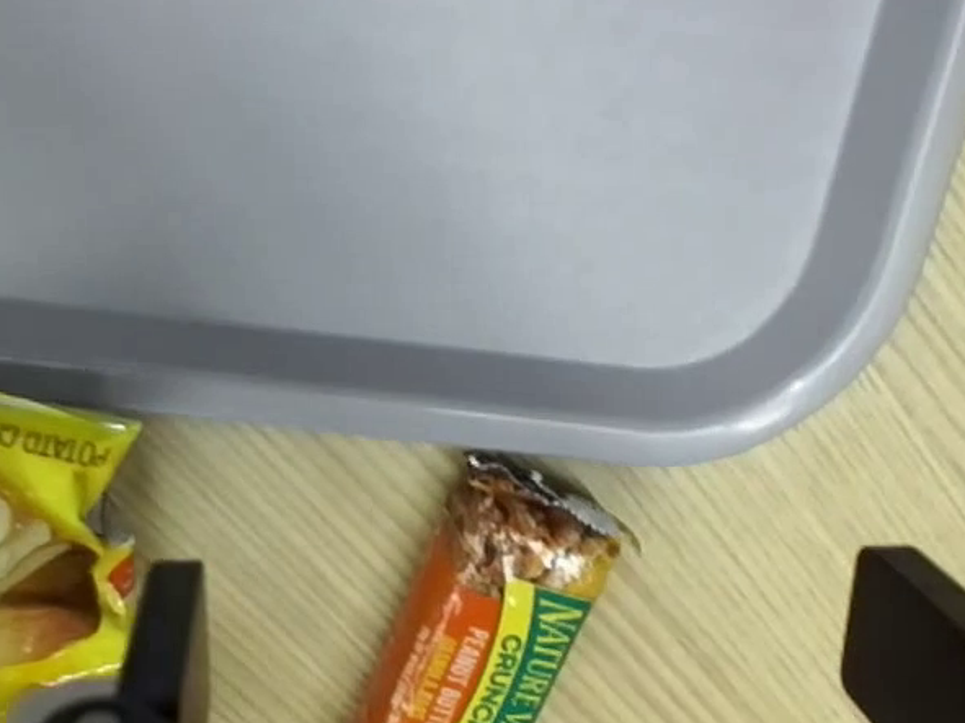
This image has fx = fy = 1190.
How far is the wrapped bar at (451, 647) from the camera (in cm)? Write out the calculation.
Real size ≈ 4.4 cm
Opposite edges: (395, 621), (551, 693)
Size in pixels = √((551 − 395)² + (693 − 621)²) = 172 px
Depth = focal length × real size / size in pixels = 1190 × 4.4 / 172 = 30.4 cm
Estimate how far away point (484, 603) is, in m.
0.30
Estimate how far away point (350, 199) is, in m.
0.28
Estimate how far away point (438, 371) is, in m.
0.29
